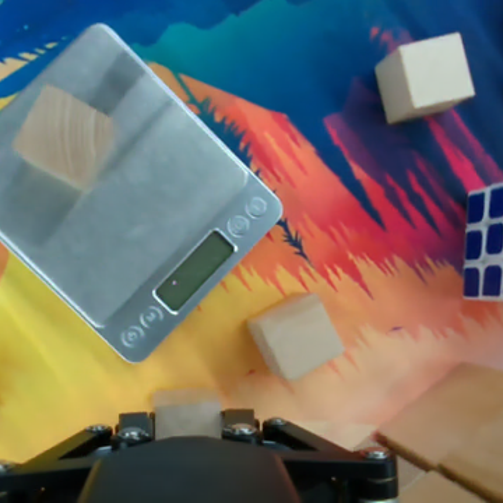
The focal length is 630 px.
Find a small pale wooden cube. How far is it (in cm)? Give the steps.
Pixel: (292, 330)
Edges: (279, 304), (312, 369)
Span in pixels = √((312 − 279)² + (369 − 304)²) = 73 px
Actual span ≈ 3.3 cm
Depth = focal length × actual span ÷ span in pixels = 630 × 3.3 ÷ 73 = 28.5 cm
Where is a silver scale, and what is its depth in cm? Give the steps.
Pixel: (132, 245)
Edges: (17, 98), (209, 290)
Span in pixels = √((209 − 17)² + (290 − 98)²) = 272 px
Actual span ≈ 12.5 cm
Depth = focal length × actual span ÷ span in pixels = 630 × 12.5 ÷ 272 = 29.0 cm
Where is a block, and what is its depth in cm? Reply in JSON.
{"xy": [424, 76], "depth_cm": 29.4}
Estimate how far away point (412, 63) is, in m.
0.293
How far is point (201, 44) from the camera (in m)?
0.313
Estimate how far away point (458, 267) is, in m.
0.323
